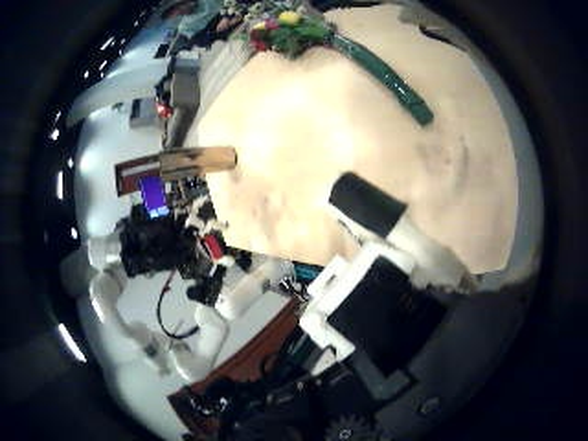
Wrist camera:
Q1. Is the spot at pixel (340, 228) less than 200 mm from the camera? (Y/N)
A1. N.

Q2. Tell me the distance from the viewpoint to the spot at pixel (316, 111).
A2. About 281 mm.

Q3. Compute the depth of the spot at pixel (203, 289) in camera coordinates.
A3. About 239 mm.

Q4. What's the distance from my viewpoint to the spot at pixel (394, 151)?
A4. About 217 mm.

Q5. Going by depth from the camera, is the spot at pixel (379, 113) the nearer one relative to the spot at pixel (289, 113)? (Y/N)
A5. Y.

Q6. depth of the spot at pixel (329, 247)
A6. About 384 mm.

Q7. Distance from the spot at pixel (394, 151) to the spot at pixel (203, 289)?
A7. About 477 mm.

